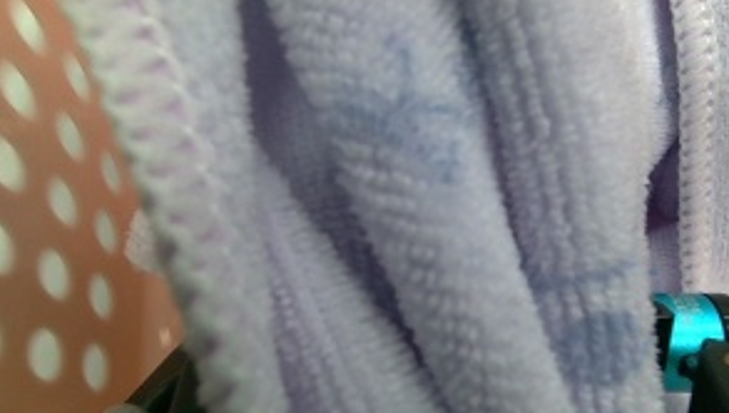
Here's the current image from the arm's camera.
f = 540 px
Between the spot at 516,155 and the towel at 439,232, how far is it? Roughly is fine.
13 millimeters

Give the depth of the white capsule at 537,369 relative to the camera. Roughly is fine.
no white capsule visible

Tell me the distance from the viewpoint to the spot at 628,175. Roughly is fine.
62 millimeters

